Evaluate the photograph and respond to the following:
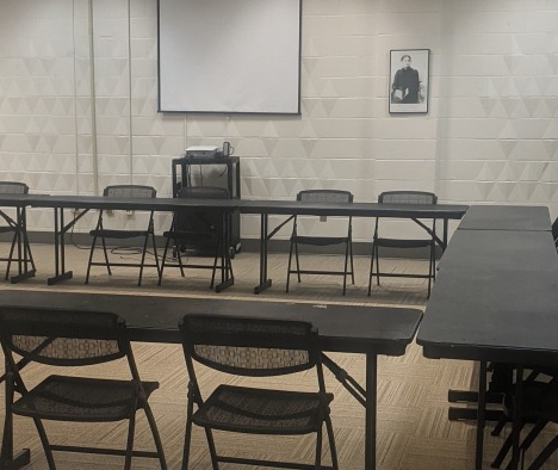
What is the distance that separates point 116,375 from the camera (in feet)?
16.0

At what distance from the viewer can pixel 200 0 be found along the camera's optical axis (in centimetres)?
869

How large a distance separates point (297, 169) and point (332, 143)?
443 millimetres

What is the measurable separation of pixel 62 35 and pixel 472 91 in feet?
13.9

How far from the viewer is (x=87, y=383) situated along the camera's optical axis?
10.7ft

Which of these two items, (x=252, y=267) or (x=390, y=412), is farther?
(x=252, y=267)

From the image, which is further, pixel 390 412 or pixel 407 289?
pixel 407 289

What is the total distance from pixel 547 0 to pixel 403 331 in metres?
5.92

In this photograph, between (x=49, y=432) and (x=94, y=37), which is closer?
(x=49, y=432)

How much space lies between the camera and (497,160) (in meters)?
8.25

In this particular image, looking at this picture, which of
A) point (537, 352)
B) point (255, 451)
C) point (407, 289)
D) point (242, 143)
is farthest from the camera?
point (242, 143)

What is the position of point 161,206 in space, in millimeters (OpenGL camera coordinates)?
(-954, 228, -7043)

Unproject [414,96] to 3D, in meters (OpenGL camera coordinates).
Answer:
(1.30, 1.33, -8.26)

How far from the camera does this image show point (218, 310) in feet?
11.0

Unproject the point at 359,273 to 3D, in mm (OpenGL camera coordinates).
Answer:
(736, -354, -7908)

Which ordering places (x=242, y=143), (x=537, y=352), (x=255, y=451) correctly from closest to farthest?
(x=537, y=352)
(x=255, y=451)
(x=242, y=143)

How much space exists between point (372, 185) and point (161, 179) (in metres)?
2.22

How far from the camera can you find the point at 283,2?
27.9 ft

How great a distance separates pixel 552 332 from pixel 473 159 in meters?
5.67

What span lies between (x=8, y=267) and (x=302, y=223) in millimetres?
2928

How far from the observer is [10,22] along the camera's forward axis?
360 inches

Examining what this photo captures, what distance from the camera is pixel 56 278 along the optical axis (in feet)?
24.2

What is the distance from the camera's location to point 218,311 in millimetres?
3327
